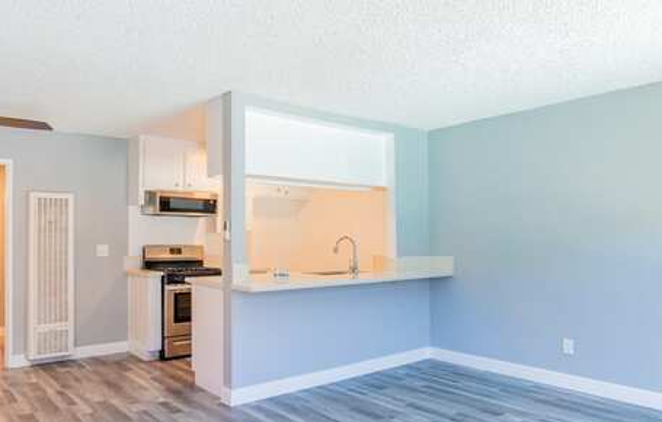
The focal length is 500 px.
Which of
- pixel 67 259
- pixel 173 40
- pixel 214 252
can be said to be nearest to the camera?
pixel 173 40

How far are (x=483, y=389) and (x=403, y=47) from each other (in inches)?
110

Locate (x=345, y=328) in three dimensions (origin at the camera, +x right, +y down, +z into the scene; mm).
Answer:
(114, 1027, 4380)

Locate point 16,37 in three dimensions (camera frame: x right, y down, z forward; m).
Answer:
(-1.69, -0.94, 2.56)

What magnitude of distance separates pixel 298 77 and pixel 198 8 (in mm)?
1156

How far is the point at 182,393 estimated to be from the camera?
381 centimetres

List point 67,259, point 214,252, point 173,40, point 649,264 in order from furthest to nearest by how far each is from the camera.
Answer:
1. point 214,252
2. point 67,259
3. point 649,264
4. point 173,40

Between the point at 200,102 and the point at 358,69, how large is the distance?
4.58 feet

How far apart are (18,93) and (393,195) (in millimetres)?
3325

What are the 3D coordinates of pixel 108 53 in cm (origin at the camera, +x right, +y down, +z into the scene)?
(-131, -93, 285)

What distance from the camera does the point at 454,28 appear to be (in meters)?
2.75

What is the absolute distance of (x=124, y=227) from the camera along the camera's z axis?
5.27 meters

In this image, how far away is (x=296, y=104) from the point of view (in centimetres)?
408

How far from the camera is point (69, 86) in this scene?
3.44 meters

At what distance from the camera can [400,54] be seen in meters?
3.09

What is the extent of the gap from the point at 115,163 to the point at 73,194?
1.87 feet

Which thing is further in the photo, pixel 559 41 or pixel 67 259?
pixel 67 259

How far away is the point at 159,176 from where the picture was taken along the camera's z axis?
523 cm

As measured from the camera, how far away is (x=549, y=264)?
4407 mm

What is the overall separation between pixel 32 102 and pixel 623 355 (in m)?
4.96

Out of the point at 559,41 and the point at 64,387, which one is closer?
the point at 559,41

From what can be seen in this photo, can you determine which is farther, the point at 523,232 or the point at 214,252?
the point at 214,252

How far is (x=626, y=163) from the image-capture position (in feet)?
13.2
